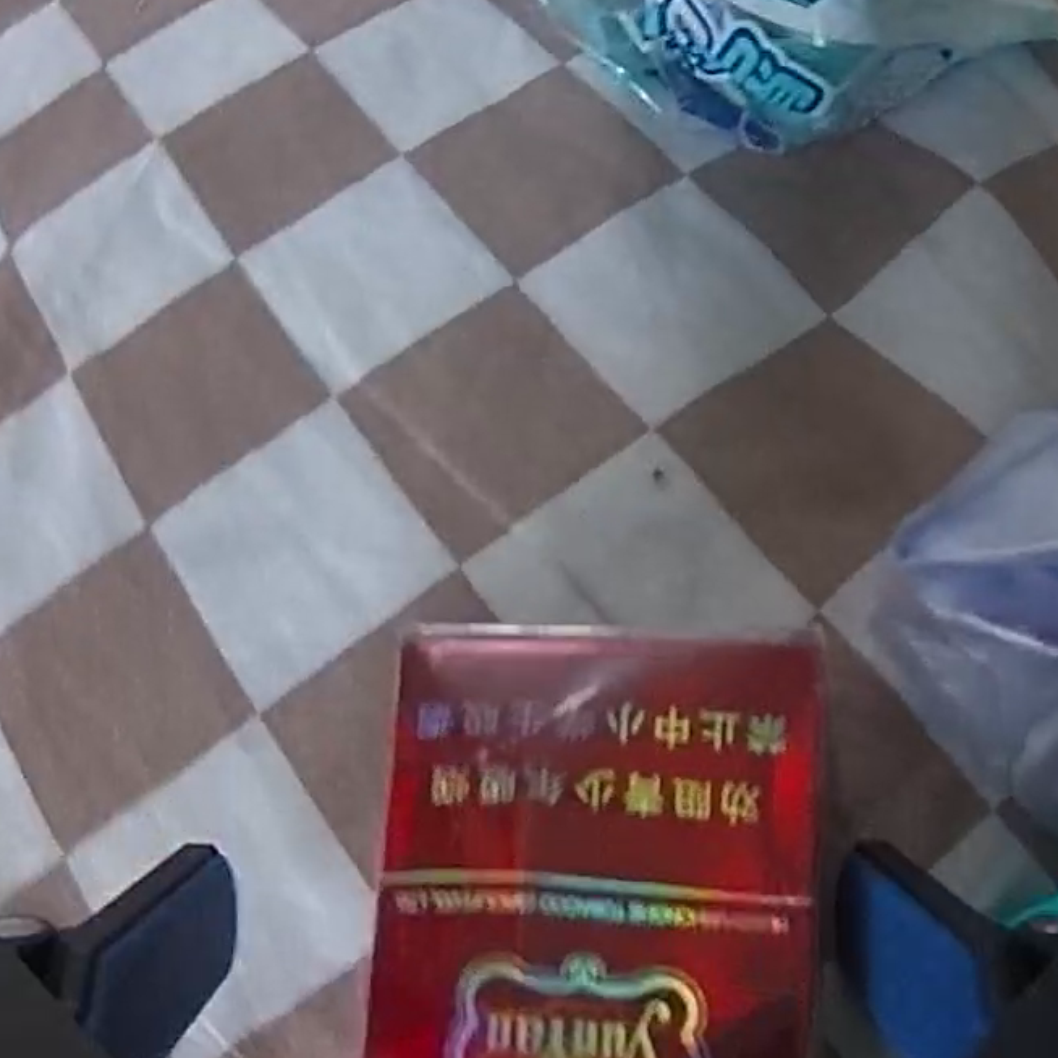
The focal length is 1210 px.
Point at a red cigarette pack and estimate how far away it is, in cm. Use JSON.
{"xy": [597, 892], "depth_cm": 13.5}
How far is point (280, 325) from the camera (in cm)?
20.6
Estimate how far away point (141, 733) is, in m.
0.177
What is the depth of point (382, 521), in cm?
18.6
